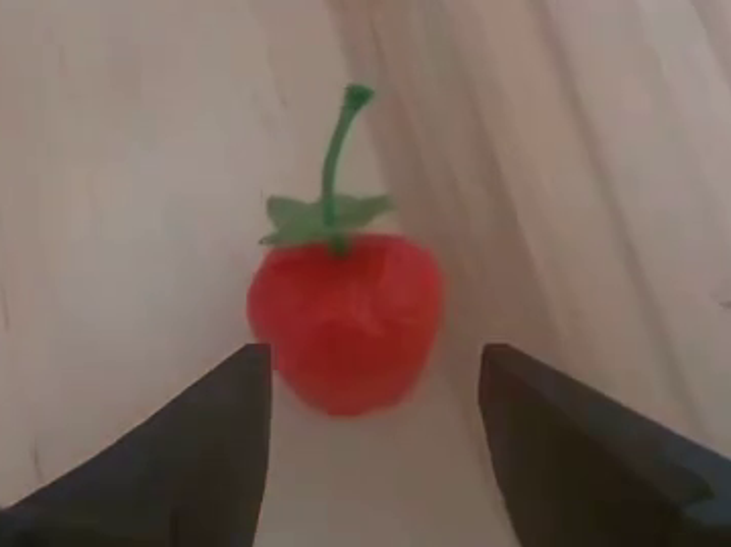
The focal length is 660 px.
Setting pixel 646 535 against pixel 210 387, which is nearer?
pixel 646 535

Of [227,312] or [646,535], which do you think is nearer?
[646,535]

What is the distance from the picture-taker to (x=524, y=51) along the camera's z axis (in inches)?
6.70

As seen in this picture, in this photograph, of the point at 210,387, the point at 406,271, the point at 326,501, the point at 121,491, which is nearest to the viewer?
the point at 121,491

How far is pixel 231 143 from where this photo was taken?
164mm

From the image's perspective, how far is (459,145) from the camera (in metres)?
0.166

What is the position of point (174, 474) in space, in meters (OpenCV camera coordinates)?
(-0.018, 0.019, 0.062)

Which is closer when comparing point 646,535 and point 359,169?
point 646,535

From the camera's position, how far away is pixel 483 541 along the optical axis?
155mm

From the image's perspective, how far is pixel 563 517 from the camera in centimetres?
8.0

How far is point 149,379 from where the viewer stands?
15.6 cm

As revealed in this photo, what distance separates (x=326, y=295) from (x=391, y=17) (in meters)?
0.086

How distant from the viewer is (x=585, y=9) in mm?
172

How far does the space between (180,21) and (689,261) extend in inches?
5.59

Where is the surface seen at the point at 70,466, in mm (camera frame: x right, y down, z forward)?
(-70, 46, 153)

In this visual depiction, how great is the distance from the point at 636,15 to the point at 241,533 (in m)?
0.160

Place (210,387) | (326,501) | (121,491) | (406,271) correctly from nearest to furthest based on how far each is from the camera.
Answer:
(121,491)
(210,387)
(406,271)
(326,501)

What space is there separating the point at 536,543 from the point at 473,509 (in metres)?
0.070

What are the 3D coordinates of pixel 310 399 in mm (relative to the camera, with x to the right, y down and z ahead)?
(-11, 26, 135)

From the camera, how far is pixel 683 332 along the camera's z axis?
0.536 ft

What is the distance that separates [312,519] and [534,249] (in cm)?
8.3

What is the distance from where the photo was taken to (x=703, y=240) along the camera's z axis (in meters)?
0.166

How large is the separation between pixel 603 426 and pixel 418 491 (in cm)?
8.7
